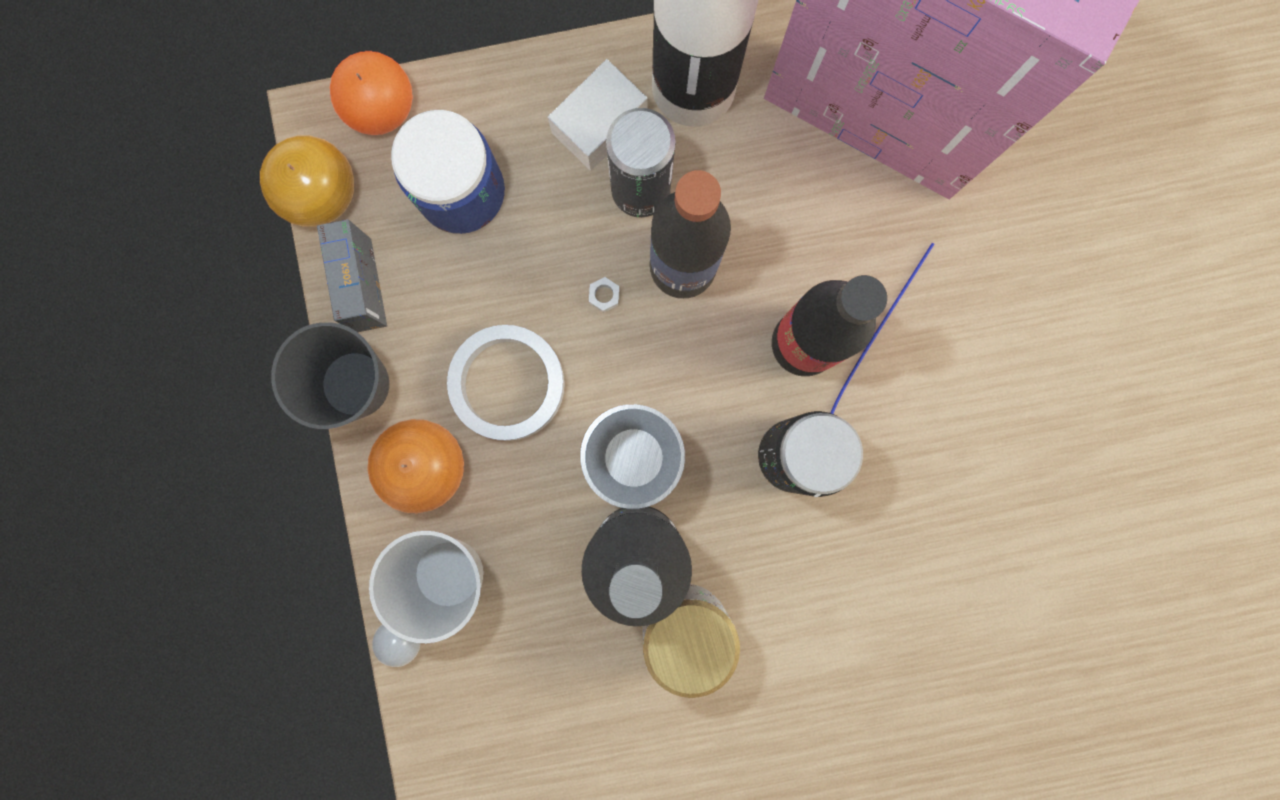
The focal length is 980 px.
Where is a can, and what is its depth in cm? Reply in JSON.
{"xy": [640, 160], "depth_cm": 74.3}
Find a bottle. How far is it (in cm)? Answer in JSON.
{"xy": [636, 561], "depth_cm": 58.2}
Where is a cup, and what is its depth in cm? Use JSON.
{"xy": [426, 586], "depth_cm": 85.0}
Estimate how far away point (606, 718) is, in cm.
84.6
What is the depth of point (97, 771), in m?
1.519
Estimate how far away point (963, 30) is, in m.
0.625
